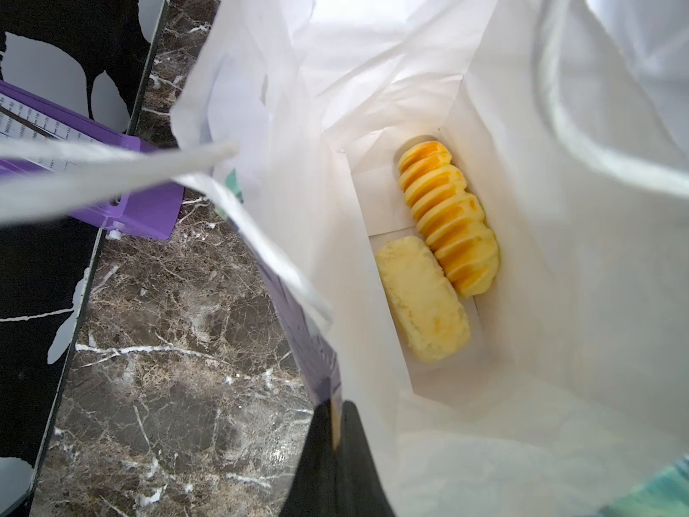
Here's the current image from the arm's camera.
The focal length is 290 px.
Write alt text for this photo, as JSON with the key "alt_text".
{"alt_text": "Looking down into an open white paper bag holding two yellow bread-like items, on a dark marbled surface."}

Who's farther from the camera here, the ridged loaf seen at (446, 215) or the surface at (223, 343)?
surface at (223, 343)

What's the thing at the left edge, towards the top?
It's a purple object with a white, printed panel.

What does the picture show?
A view from above into a white bag with two yellowish, bread-like items at the bottom, standing on a brown marbled surface with a gripper at the bag's edge.

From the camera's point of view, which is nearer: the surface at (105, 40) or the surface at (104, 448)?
surface at (104, 448)

